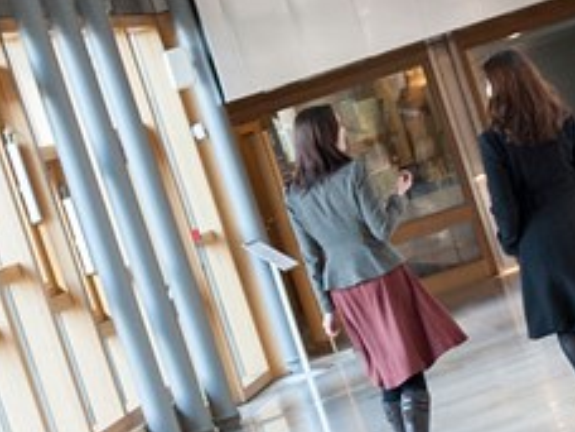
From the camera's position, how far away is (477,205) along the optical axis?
961 inches

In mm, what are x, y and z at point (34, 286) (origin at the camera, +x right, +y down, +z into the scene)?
(-1497, 417, 14572)

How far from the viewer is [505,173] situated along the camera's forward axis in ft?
30.1

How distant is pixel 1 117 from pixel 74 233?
3.19 ft

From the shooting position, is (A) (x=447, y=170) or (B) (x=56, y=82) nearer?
(B) (x=56, y=82)

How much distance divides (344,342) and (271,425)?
283 inches

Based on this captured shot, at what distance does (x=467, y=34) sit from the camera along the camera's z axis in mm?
24362

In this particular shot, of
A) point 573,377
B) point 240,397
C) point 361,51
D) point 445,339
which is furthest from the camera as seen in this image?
point 361,51

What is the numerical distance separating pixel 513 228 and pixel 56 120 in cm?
633

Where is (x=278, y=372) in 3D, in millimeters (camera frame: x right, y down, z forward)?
(-72, 1281, 20143)

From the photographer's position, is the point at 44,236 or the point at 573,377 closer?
the point at 573,377

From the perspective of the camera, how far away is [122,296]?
15075 mm

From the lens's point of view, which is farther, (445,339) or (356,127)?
(356,127)

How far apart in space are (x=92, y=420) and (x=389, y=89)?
10.2 m

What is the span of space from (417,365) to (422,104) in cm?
1519

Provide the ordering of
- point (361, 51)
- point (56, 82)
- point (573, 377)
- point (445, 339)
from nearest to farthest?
point (445, 339), point (573, 377), point (56, 82), point (361, 51)

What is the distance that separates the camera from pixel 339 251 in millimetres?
9544

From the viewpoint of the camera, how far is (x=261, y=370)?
1980 cm

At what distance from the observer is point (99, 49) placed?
16.9 meters

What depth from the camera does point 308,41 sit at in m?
21.9

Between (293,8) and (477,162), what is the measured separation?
10.6ft

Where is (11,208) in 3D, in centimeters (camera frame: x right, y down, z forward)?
(-166, -5, 1481)

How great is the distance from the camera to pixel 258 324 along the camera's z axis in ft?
65.7
